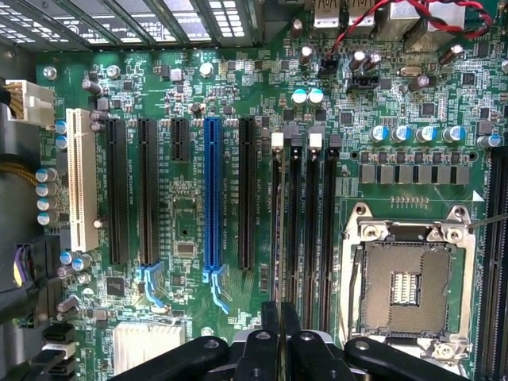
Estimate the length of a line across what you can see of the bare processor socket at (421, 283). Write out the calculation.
True size ≈ 7.8 cm
Edges: (340, 279), (472, 286)
Apparent size = sqrt((472 - 340)^2 + (286 - 279)^2) = 132 px
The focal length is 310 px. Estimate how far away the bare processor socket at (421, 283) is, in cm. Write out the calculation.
Distance from the camera = focal length * true size / apparent size = 310 * 7.8 / 132 = 18.3 cm
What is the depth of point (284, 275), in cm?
19.3
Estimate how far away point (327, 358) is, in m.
0.086
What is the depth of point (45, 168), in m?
0.201
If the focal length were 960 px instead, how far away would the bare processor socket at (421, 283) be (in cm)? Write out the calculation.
Distance from the camera = focal length * true size / apparent size = 960 * 7.8 / 132 = 56.7 cm
